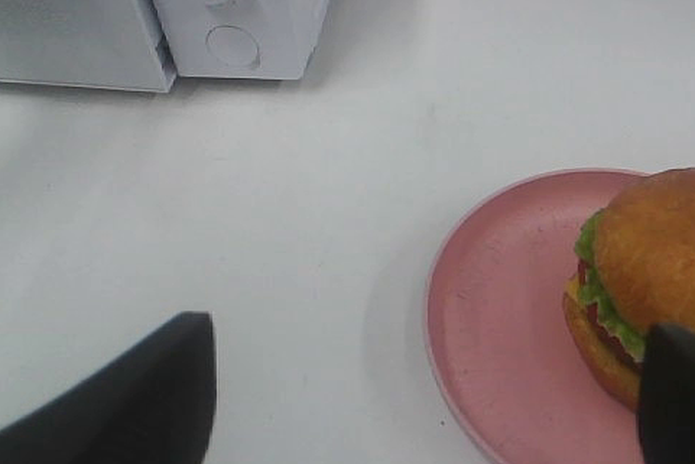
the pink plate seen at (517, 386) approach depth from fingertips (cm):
20.3
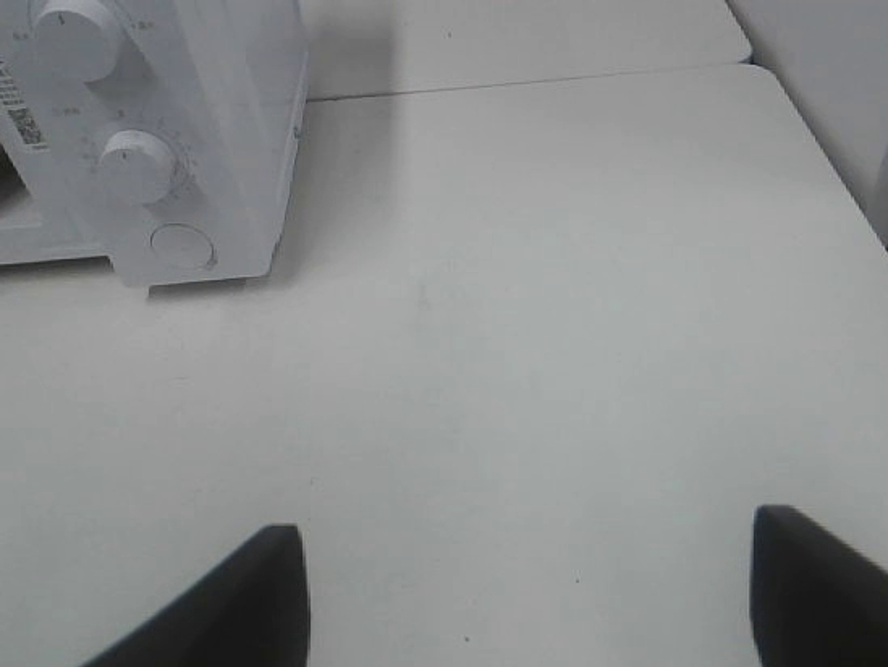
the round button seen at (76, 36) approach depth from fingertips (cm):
32.7
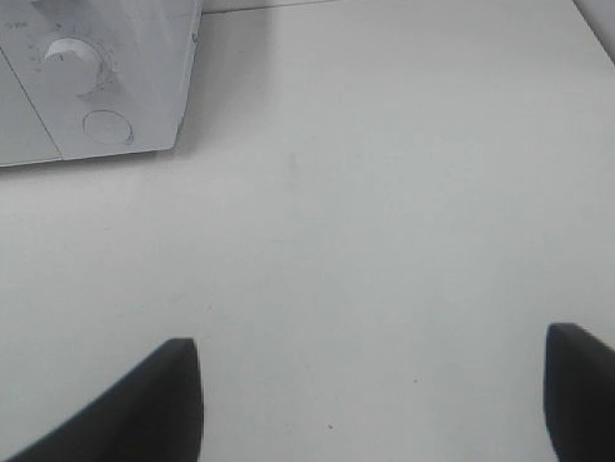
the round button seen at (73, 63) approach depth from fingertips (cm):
36.0
